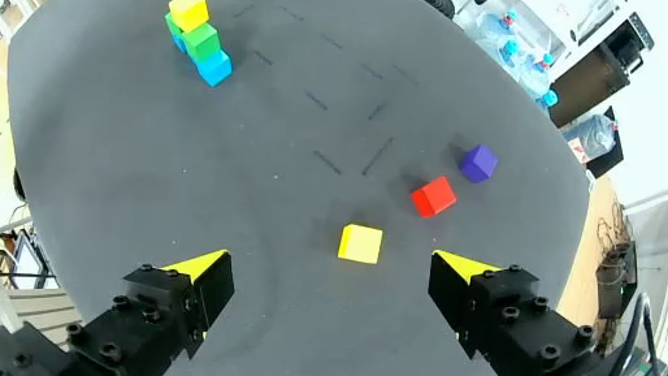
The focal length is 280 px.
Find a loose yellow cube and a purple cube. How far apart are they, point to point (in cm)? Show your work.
Loose yellow cube: pixel (359, 241), depth ~ 23.2 cm
Purple cube: pixel (476, 164), depth ~ 28.4 cm
Offset across the image ~ 15.2 cm
Depth offset = 28.4 - 23.2 = 5.2 cm
Straight-line distance = sqrt(offset across the image**2 + depth offset**2) = sqrt(15.2**2 + 5.2**2) = 16.1 cm
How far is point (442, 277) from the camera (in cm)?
9.2
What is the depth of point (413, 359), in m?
0.229
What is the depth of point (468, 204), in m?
0.300
